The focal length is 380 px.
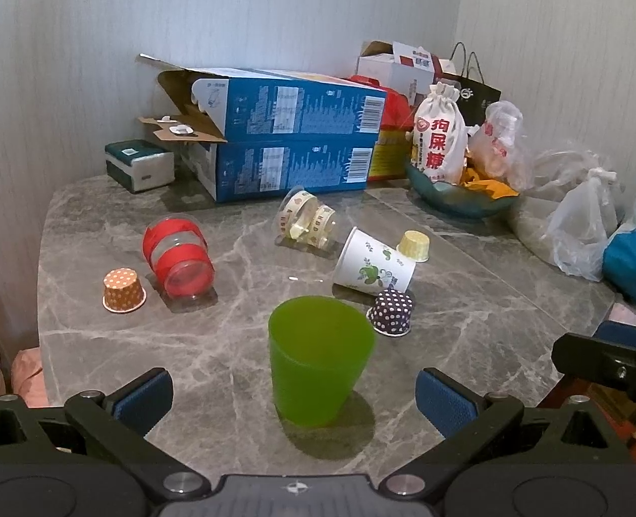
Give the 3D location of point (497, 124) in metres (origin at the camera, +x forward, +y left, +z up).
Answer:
(0.592, -0.323, 0.243)

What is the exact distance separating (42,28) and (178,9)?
26.1cm

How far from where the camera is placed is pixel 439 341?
14.60 inches

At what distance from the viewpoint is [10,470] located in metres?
0.044

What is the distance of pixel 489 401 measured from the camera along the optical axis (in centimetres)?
9.6

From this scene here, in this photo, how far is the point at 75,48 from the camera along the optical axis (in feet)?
1.623

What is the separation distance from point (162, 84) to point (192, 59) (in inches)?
3.10

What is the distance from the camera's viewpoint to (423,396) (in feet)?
0.433

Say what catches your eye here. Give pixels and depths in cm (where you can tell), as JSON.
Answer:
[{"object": "cloth bag", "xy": [439, 144], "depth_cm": 61.1}, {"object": "green plastic cup", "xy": [318, 360], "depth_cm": 22.9}, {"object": "grey marble table", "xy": [213, 331], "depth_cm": 33.6}, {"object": "red-banded clear cup", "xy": [179, 260]}]

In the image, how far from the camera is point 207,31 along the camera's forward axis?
628mm

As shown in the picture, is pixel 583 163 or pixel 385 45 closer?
pixel 583 163

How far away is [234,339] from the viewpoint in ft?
1.089

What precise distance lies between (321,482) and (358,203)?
24.04 inches

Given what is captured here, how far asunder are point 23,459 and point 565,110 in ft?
3.652

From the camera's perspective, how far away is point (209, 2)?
596mm

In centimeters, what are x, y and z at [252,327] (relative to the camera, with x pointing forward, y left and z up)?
(34.8, 6.1, -6.5)

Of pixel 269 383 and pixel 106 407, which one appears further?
pixel 269 383

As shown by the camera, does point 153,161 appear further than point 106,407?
Yes
